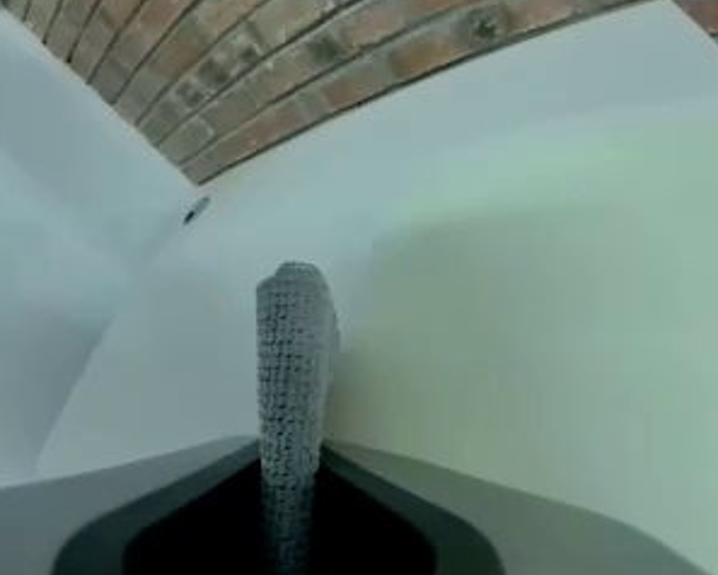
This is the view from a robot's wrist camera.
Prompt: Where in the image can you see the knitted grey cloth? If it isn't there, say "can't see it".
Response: <291, 407>

